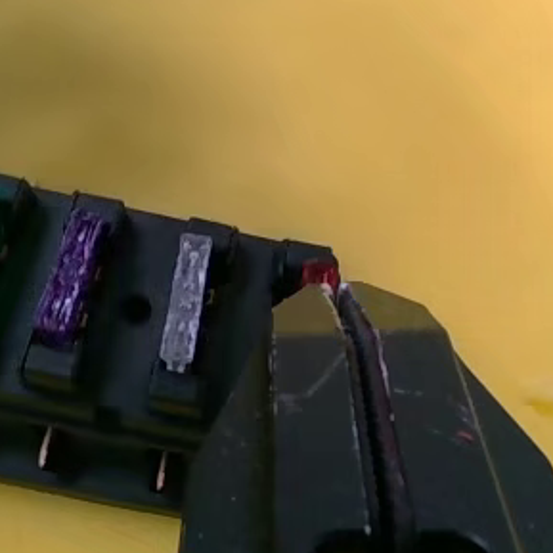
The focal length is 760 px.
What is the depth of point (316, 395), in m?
0.07
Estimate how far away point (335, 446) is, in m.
0.06
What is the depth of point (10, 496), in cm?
12.6
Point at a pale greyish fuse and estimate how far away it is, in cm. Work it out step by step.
Pixel: (180, 337)
Edge pixels: (174, 370), (198, 236)
Span in the image = √((198 - 174)² + (370 - 236)²) = 136 px
True span ≈ 2.2 cm
Distance = focal length · true span / span in the image = 760 · 2.2 / 136 = 12.3 cm
